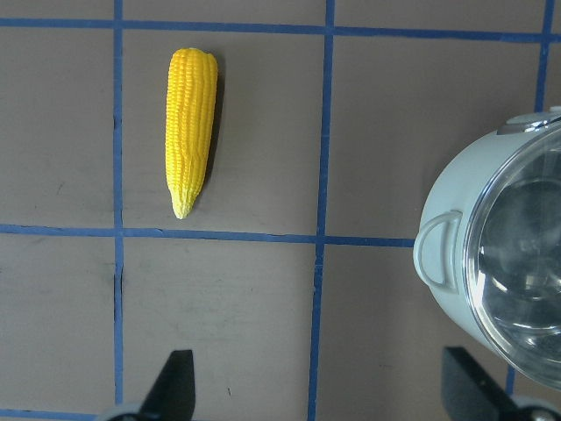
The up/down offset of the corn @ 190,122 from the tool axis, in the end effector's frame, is 4.8 in up.
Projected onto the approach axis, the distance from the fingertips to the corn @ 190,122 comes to 11.0 in.
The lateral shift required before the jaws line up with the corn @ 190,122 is 4.3 in left.
